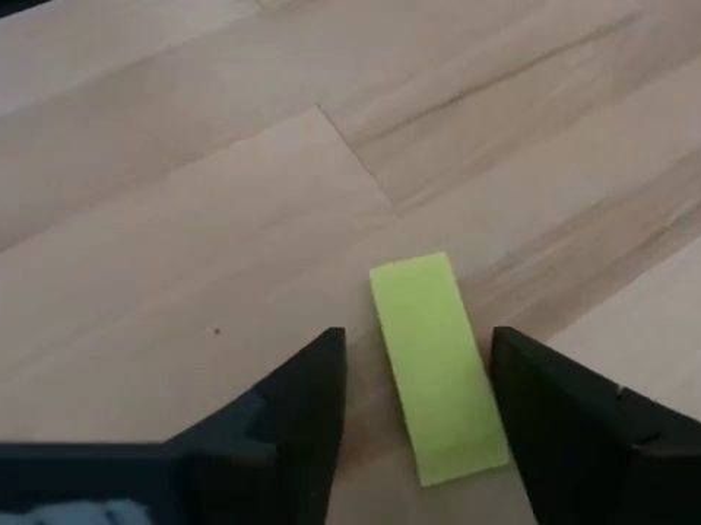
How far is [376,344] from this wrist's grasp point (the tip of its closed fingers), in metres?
0.009

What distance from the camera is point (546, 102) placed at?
13.8 centimetres

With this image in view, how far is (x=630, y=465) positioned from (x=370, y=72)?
0.125m

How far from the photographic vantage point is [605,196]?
0.124 metres

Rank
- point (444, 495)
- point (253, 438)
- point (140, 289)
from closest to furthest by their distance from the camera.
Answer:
point (253, 438), point (444, 495), point (140, 289)

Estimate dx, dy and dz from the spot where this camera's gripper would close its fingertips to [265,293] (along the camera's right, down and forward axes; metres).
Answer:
(-0.036, -0.012, 0.007)

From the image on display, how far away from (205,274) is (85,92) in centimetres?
7.5

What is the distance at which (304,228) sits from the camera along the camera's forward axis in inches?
4.83

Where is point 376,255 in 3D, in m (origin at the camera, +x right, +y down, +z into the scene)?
(0.006, -0.002, 0.119)

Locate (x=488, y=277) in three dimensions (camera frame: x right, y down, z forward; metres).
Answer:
(0.034, 0.004, 0.115)

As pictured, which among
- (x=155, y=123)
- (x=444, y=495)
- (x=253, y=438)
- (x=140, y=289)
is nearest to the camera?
(x=253, y=438)

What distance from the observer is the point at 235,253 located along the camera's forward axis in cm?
12.0

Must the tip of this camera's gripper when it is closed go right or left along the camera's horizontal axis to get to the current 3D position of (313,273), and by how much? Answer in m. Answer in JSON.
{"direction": "left", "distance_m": 0.024}

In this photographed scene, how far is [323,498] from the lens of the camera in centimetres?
8.2

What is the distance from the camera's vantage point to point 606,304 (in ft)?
0.365

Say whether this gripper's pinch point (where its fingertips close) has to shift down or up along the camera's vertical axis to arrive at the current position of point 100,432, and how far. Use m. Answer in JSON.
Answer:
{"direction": "down", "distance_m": 0.017}

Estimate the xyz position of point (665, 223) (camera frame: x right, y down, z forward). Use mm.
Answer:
(82, -10, 120)

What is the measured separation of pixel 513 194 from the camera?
4.92 inches

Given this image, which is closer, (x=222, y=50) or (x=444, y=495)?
(x=444, y=495)

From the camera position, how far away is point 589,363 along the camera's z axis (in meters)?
0.105

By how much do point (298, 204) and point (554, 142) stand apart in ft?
0.243

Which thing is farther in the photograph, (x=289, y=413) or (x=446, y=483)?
(x=446, y=483)

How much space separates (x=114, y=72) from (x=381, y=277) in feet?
0.355

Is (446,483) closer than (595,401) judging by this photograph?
No

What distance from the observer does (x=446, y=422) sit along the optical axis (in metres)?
0.096

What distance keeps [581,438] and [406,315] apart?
0.151 ft

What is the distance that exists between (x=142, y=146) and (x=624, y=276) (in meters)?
0.133
